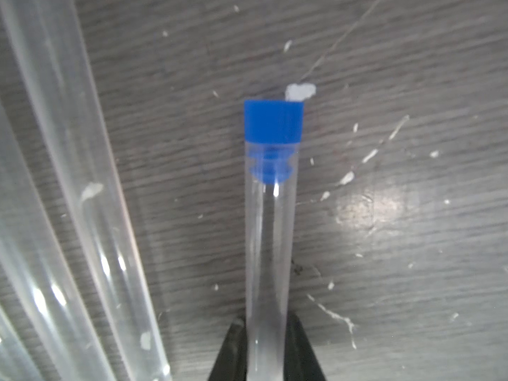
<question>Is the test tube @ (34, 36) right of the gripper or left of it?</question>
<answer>left</answer>
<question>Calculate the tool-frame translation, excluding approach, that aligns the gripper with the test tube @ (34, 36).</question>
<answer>6.2 cm to the left; 9.6 cm up</answer>
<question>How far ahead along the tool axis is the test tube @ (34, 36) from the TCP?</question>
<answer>~1.5 cm</answer>
